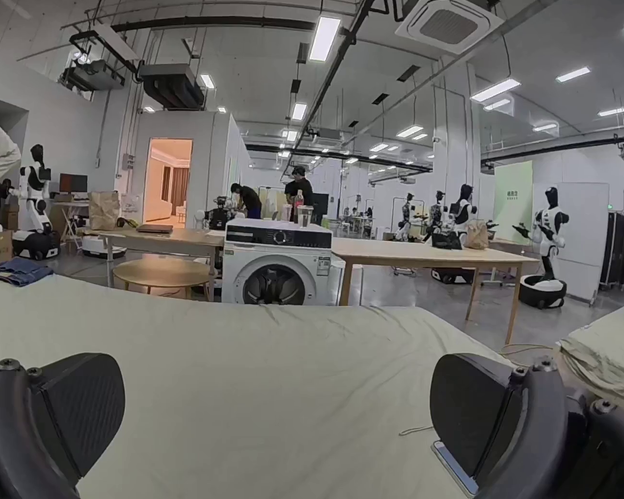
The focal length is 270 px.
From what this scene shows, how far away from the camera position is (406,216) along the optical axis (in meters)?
6.516

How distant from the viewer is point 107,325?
63.8 cm

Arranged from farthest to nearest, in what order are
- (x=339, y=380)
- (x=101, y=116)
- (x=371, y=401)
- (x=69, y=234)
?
(x=101, y=116), (x=69, y=234), (x=339, y=380), (x=371, y=401)

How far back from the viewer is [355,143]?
8.363 meters

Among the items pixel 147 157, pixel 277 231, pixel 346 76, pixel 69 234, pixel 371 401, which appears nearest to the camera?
pixel 371 401

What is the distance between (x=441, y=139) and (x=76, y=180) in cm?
831.4

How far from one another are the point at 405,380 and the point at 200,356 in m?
0.509

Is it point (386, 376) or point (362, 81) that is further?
point (362, 81)

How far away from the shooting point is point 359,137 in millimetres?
8300

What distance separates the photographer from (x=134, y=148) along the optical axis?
5300 millimetres

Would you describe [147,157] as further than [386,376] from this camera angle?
Yes

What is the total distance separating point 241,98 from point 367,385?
931.1 centimetres

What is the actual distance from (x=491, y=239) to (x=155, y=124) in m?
7.494

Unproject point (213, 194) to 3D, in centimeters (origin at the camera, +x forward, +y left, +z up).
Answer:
(594.6, 226.6, 125.5)

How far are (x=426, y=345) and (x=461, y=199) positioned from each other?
3.941 m

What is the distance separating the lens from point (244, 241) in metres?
1.407

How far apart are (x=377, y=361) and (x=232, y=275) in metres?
0.964

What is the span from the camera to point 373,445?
40.2cm

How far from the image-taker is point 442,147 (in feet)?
20.123

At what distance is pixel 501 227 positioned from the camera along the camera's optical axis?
14.160ft

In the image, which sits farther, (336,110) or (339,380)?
(336,110)

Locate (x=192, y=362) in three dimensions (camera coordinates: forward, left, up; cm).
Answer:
(58.7, 27.8, -28.0)

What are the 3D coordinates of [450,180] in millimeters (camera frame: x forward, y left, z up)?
(5984, -3377, 1563)
